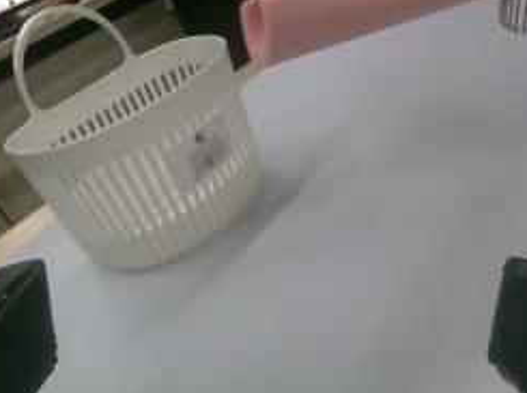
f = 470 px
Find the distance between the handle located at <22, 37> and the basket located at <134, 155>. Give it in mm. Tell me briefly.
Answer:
I'd say 122 mm.
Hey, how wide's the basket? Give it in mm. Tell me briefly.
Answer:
Best guess: 159 mm.
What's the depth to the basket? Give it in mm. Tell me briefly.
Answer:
Estimated at 259 mm.
